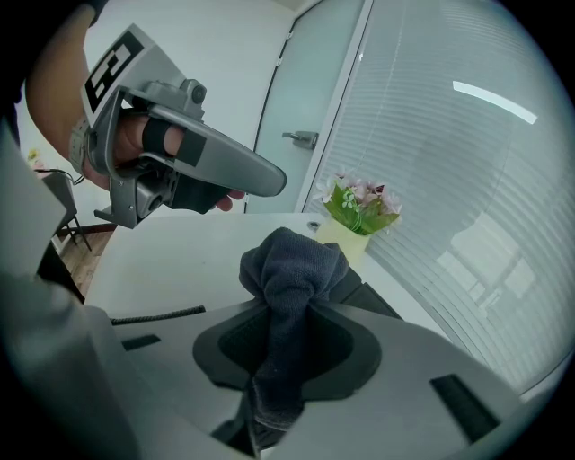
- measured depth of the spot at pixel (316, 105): 48 cm
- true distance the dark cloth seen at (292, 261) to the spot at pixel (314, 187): 51 cm
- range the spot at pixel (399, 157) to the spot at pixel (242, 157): 42 cm
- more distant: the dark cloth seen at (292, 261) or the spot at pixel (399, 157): the spot at pixel (399, 157)
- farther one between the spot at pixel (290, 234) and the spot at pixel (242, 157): the spot at pixel (290, 234)
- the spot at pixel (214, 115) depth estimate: 84 cm
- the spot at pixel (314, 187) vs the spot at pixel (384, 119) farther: the spot at pixel (314, 187)
